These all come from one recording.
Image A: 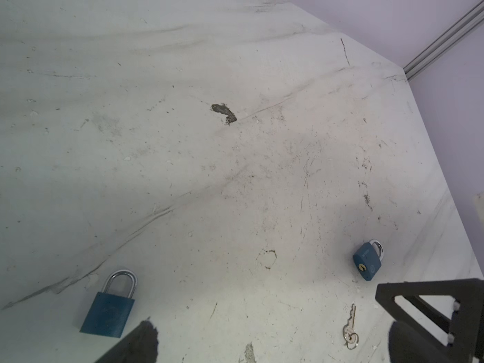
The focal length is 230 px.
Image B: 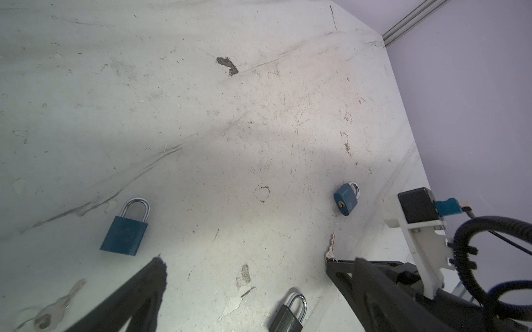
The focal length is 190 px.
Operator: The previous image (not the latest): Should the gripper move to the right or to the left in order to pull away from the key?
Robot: left
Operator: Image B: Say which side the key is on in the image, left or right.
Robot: left
